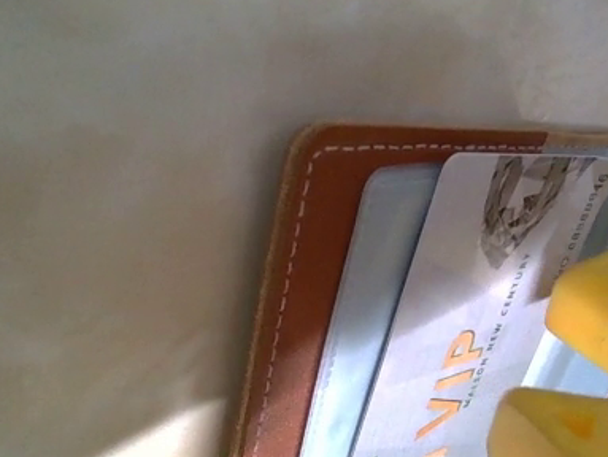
What is the distance between the point at (575,257) and the point at (297,180), measured point to point in centimeters? Roughly is fine. Number only.
Answer: 8
Could you figure out which of the point at (453,310) and the point at (119,275) is farther away?
Answer: point at (453,310)
How far away from the viewer does the point at (116,75) sit in centimeters? Roughly is fine. Number only.
Answer: 7
